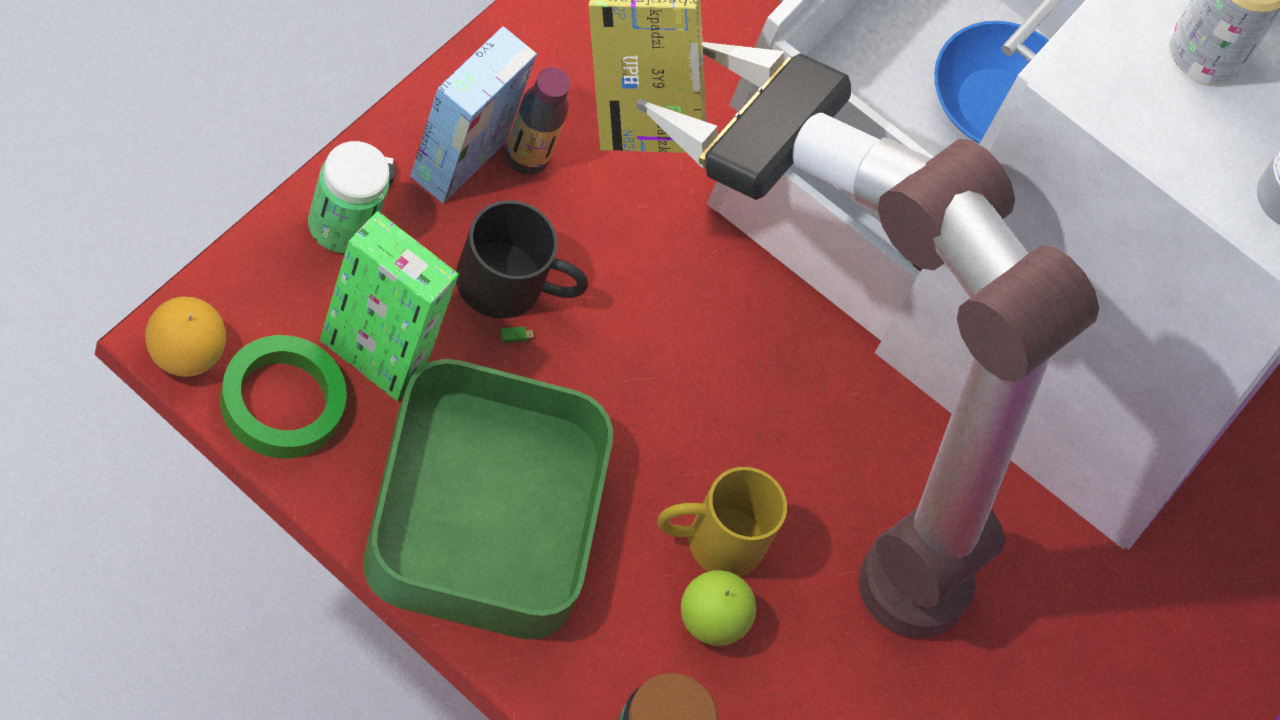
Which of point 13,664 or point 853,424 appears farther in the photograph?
point 13,664

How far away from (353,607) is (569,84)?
0.904 meters

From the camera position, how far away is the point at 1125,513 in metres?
3.541

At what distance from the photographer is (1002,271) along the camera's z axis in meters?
3.129

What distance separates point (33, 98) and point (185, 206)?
20.9 cm

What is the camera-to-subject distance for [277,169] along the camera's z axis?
4455 mm

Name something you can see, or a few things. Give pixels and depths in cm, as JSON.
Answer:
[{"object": "bin", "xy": [488, 499], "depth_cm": 347.5}]

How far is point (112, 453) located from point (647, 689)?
1.122 m

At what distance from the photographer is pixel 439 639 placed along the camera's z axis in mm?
3411

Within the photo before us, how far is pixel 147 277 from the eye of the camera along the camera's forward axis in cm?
436.3

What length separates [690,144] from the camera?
129.66 inches

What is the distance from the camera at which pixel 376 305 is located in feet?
11.157

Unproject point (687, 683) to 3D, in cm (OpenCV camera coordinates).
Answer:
(3.9, 26.7, 331.8)

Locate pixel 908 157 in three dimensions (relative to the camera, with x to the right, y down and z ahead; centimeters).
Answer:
(21.6, -16.3, 323.7)

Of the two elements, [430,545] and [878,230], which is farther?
[878,230]

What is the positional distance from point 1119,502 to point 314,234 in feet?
2.450

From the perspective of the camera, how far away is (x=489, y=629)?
3421mm

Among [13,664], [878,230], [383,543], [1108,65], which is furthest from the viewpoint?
[13,664]
